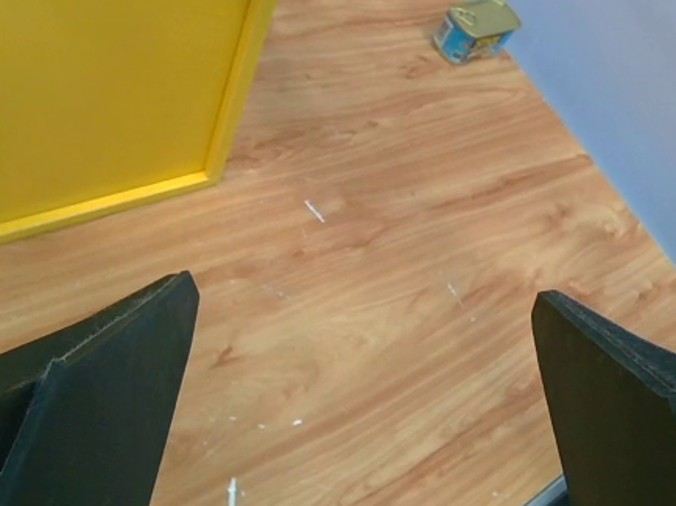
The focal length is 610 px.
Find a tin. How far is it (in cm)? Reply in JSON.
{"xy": [475, 27], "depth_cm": 70.6}
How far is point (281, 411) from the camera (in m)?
0.44
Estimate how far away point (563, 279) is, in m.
0.61
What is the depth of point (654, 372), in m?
0.09
